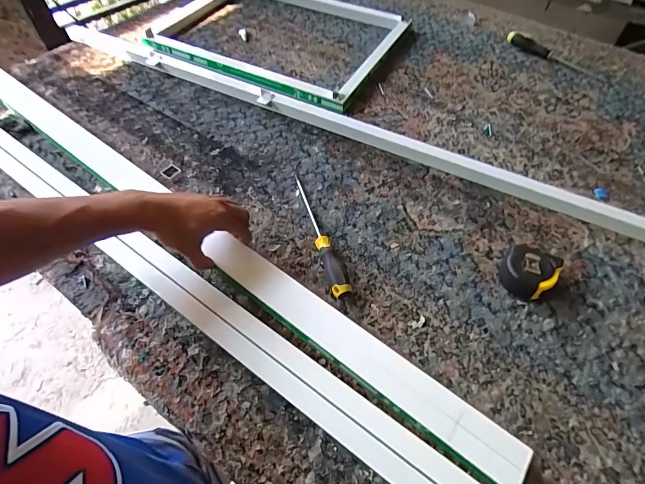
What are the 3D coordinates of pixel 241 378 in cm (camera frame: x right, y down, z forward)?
(-9.9, 16.7, 44.0)

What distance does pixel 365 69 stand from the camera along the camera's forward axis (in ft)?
2.637

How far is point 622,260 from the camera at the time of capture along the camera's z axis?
547 mm

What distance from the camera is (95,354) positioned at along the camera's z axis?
1.411m

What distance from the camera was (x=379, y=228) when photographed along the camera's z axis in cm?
57.7

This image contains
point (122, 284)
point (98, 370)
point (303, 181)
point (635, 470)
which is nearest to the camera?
point (635, 470)

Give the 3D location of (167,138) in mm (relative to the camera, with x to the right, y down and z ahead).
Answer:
(-297, -199, 692)

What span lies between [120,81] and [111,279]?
1.689ft

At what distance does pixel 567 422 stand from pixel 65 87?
106.8 cm

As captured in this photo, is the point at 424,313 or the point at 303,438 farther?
the point at 424,313

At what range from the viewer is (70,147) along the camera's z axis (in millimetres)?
635

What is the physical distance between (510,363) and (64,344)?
1.625 meters

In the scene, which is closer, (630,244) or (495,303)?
(495,303)

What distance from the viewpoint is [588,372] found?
449 mm

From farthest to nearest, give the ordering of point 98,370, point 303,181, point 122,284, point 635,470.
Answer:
point 98,370
point 303,181
point 122,284
point 635,470

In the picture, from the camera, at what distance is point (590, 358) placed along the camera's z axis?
45.9 cm

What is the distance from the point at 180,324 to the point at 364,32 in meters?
0.850

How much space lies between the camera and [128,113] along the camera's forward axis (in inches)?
28.92

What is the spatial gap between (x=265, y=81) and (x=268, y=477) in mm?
719

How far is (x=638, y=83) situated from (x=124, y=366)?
3.796 feet

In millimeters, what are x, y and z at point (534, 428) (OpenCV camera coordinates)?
(242, 213, 412)

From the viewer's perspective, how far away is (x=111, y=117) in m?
0.728

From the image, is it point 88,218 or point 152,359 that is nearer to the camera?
point 88,218
